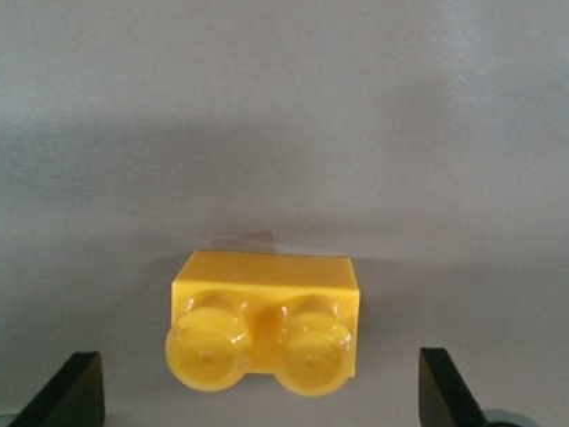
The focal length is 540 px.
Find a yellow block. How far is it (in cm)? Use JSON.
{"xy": [265, 319], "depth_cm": 17.9}
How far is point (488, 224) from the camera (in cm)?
21.2
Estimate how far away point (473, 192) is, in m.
0.210
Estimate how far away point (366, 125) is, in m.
0.207
